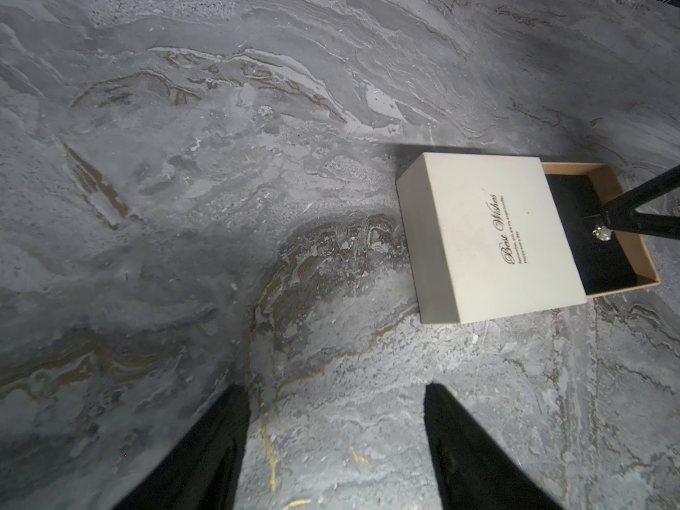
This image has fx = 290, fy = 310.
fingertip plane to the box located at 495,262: 2.9in.
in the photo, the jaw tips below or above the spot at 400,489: Above.
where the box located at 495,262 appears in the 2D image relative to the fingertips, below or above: Above.
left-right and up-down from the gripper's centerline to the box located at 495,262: Right: 3.5in, then up: 0.2in.
